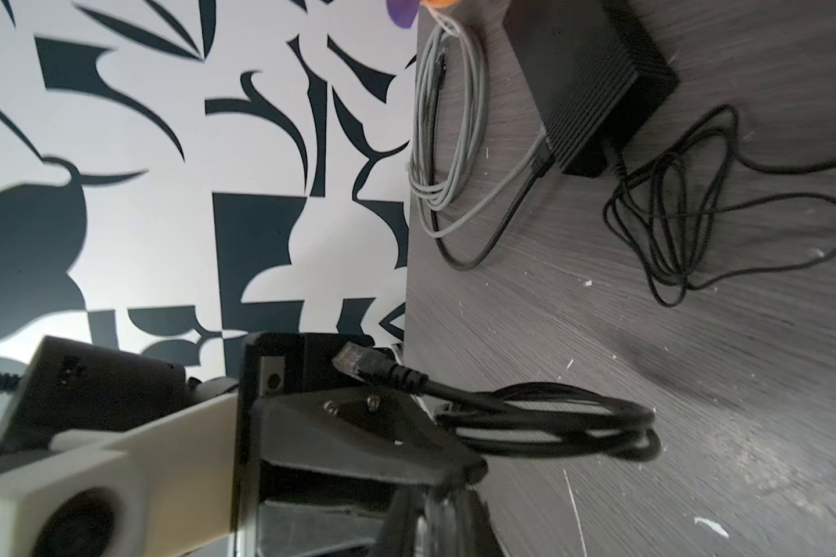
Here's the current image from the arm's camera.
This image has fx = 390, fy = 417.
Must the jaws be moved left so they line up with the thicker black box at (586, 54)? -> Nope
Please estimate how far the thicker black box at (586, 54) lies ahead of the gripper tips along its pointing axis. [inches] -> Roughly 7.4 inches ahead of the tips.
